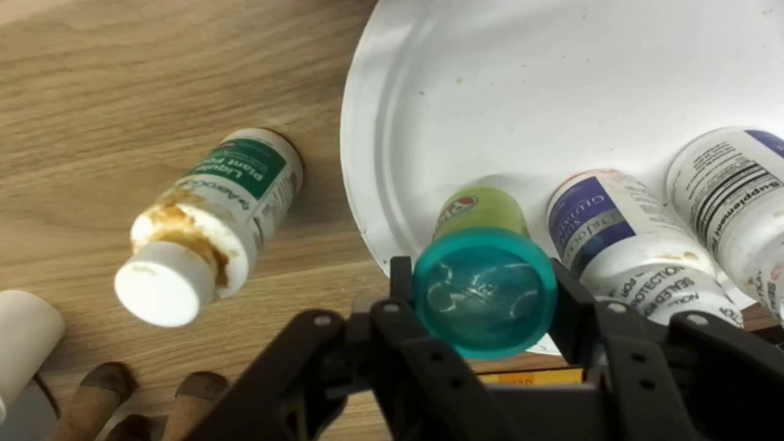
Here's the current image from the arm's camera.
In this image, is the white plant food bottle narrower than 10 centimetres?
Answer: yes
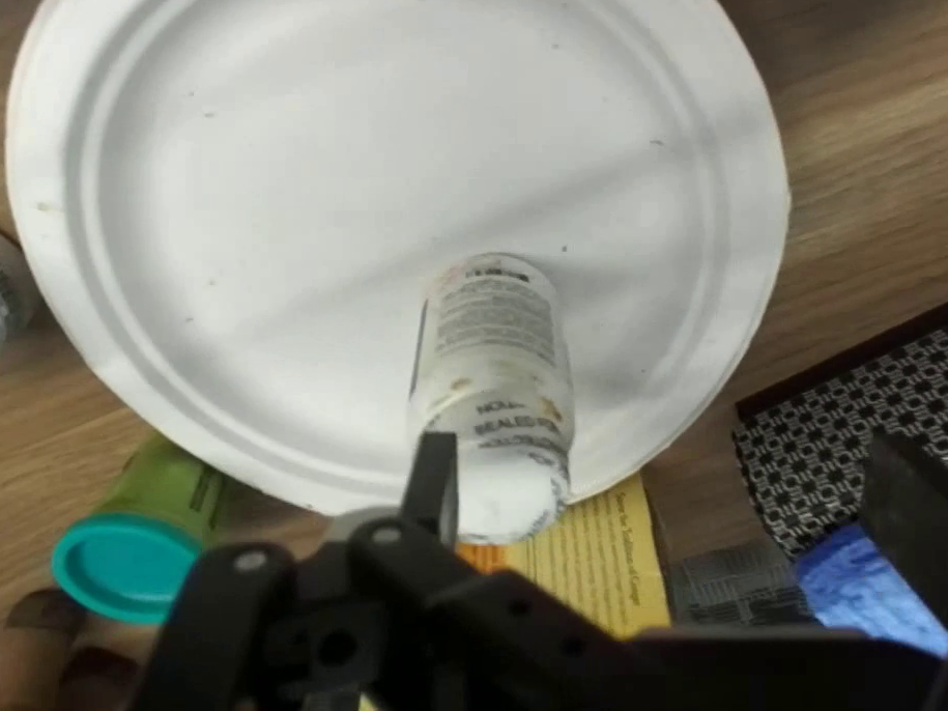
In this image, is the white bottle narrower than 2 centimetres?
Answer: no
